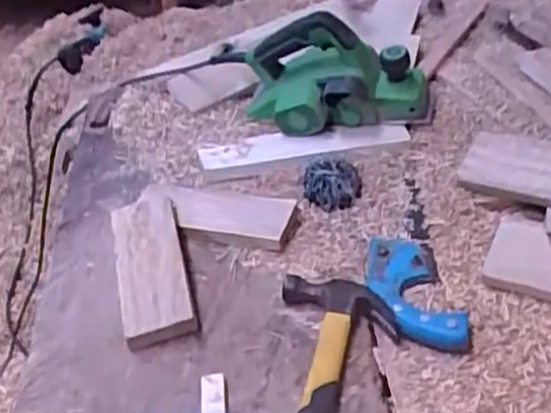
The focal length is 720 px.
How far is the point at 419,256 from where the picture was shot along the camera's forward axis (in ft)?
2.608

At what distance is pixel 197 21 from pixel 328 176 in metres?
0.504

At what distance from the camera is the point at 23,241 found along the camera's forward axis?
1397 millimetres

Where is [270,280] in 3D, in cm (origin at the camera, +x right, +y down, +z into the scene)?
(-0.5, 8.3, 80.4)

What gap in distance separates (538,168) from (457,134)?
16.4cm

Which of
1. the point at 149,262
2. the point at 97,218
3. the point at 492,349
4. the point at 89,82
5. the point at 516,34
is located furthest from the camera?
the point at 89,82

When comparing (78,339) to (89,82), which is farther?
(89,82)

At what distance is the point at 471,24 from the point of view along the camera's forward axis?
1.107 metres

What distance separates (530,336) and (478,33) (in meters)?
0.603

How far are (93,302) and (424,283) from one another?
0.368 meters

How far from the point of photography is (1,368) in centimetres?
143.4

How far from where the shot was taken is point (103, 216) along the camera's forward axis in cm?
89.4

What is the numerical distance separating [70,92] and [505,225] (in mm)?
797

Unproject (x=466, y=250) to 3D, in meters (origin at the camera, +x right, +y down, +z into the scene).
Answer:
(0.216, 0.050, 0.803)

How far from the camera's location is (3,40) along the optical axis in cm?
214.7

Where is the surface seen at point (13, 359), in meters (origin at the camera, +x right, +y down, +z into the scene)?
(-0.502, 0.295, 1.422)

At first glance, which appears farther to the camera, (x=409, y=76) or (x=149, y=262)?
(x=409, y=76)

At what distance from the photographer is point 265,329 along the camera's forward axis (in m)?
0.734

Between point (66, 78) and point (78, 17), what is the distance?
6.30 inches

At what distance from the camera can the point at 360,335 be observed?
0.723 meters

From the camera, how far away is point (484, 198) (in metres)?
0.822

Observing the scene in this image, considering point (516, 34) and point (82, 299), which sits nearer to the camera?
point (82, 299)

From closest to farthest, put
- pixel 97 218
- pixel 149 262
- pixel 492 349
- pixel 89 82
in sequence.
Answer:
pixel 492 349
pixel 149 262
pixel 97 218
pixel 89 82
